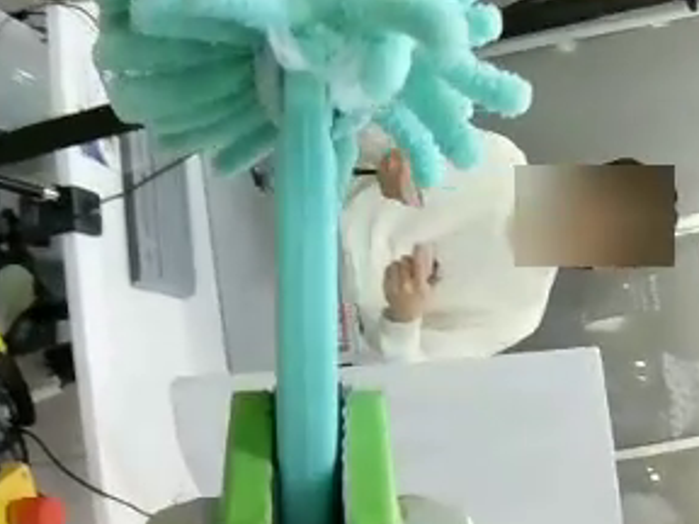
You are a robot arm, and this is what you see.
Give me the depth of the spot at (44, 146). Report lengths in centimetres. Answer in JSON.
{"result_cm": 56.9}

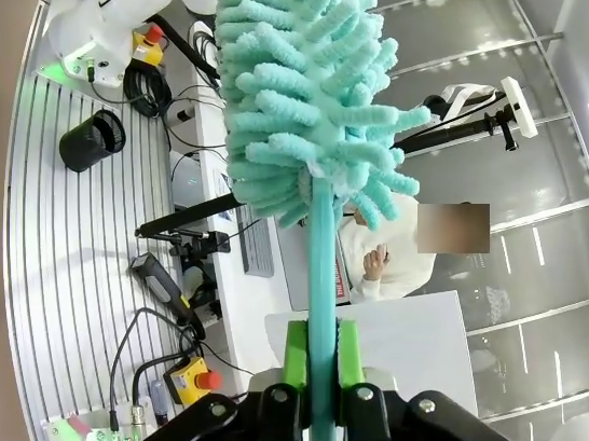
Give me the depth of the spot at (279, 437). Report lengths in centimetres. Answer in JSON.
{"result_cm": 8.3}

